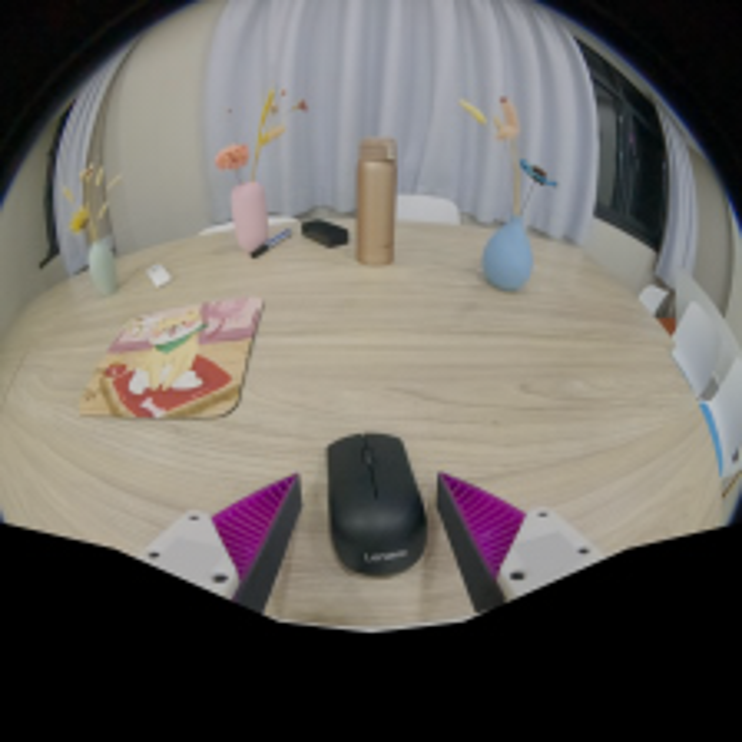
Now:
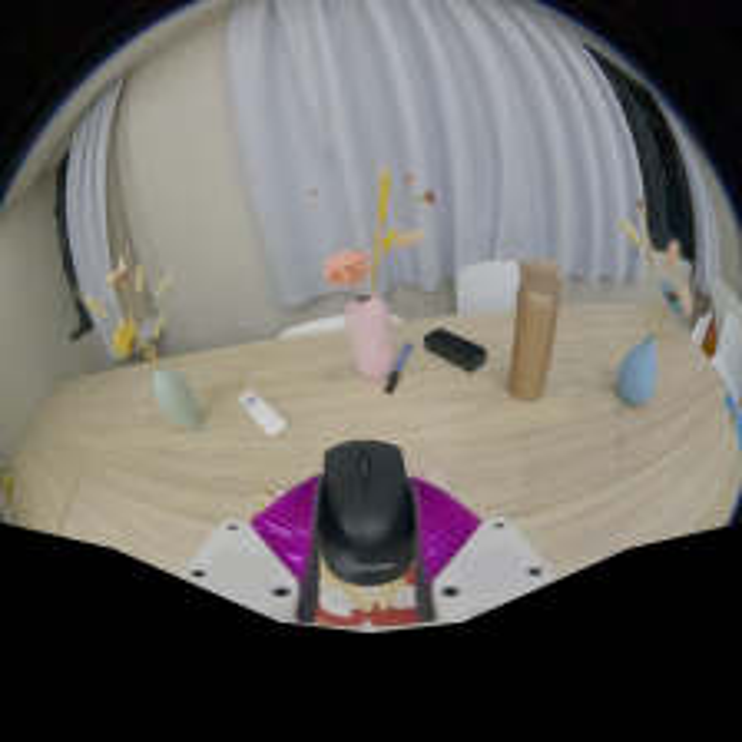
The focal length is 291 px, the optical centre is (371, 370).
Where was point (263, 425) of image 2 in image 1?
[154, 281]
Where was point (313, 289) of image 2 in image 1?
hidden
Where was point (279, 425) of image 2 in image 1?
[165, 279]
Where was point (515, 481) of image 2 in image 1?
[323, 309]
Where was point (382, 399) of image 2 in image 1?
[247, 261]
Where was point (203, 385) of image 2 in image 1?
[129, 269]
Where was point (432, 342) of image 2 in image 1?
[308, 230]
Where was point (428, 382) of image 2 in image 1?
[290, 252]
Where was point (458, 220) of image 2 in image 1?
hidden
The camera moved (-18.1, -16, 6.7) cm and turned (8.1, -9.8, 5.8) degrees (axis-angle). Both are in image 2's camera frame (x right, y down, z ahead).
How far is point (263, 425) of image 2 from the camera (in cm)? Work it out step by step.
Same point in image 1: (154, 281)
Lens distortion: too large to triangulate
Depth by eye ≈ 45.2 cm
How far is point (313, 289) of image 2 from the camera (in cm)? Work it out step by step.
Same point in image 1: hidden, so can't triangulate
Depth by eye ≈ 105.2 cm
